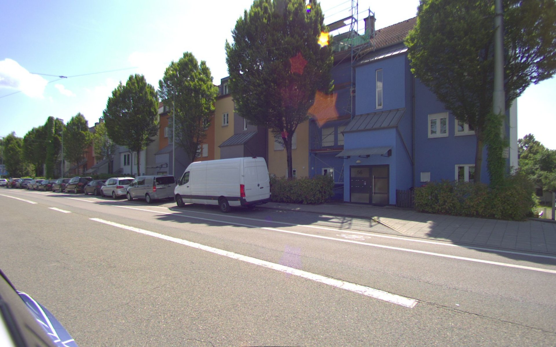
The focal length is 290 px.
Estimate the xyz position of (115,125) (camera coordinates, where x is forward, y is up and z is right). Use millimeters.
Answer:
(30228, 4811, -16493)

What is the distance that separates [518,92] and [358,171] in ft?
25.7

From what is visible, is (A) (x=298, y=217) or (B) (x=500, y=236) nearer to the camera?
(B) (x=500, y=236)

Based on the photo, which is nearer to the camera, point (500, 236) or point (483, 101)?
point (500, 236)

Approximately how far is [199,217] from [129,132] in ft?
76.1

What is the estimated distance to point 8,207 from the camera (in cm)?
1537

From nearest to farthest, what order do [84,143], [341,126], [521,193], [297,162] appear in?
[521,193]
[341,126]
[297,162]
[84,143]

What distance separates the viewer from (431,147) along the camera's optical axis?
15.5m

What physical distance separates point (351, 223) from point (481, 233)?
3878 millimetres

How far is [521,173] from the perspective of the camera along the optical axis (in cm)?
1281

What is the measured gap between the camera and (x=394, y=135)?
14.4m

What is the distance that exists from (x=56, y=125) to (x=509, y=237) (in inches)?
2477

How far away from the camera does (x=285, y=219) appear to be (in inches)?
476

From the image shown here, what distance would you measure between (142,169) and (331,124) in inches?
1070

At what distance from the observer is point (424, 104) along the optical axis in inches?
622

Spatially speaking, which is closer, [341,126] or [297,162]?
[341,126]

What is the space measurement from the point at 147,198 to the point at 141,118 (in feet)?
44.8

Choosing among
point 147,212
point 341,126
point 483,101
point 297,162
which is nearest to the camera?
point 483,101

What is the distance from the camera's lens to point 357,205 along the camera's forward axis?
15298mm

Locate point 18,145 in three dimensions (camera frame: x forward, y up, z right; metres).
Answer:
(60.06, 5.56, -52.98)

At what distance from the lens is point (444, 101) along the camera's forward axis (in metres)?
15.2

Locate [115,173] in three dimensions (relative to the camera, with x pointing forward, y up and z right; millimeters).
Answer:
(40807, -128, -22262)

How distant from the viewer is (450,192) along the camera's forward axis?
37.4 ft
